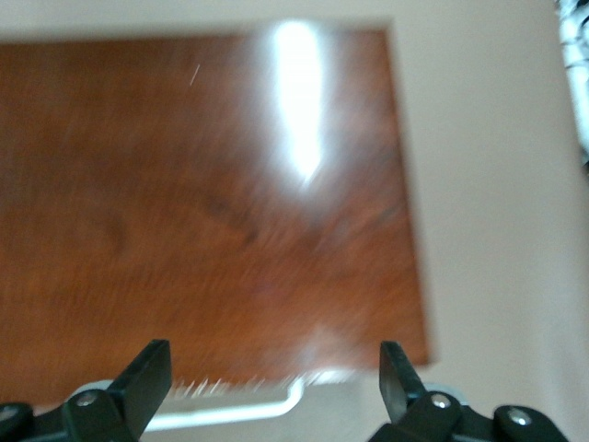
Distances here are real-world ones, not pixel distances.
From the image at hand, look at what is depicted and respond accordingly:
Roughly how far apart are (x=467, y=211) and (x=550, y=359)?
0.715ft

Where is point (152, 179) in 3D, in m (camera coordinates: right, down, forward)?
(-0.102, -0.032, 0.250)

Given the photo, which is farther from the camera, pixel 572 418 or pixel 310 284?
pixel 572 418

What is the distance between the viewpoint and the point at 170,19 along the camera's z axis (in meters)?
0.505

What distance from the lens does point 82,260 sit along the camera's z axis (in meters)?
0.239

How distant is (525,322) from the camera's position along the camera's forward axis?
464mm

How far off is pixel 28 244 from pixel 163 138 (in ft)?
0.377

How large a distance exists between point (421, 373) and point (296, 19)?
51.6 cm

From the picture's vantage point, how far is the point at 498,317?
463 mm

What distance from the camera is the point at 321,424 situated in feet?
1.417

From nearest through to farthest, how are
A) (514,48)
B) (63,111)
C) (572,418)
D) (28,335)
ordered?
1. (28,335)
2. (63,111)
3. (572,418)
4. (514,48)

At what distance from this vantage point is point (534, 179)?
49.6cm

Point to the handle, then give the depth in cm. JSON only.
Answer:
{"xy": [231, 411], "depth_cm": 29.0}

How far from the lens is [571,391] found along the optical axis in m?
0.454

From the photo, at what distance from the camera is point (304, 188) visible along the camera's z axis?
0.837 feet

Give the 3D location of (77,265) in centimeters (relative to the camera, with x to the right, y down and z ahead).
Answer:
(-14.8, 2.7, 23.8)

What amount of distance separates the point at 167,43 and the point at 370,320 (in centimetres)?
25.1

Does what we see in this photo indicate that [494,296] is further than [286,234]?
Yes
